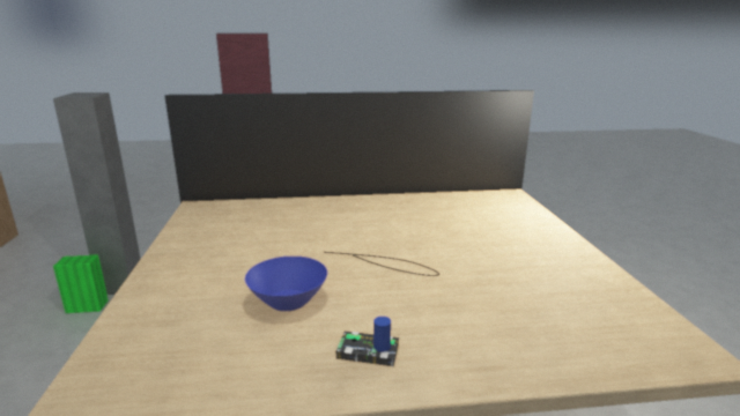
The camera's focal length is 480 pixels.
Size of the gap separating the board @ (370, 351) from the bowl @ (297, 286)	102 millimeters
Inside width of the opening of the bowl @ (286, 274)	163 millimeters
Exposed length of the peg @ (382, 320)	52 millimeters
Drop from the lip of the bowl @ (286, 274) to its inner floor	60 millimeters
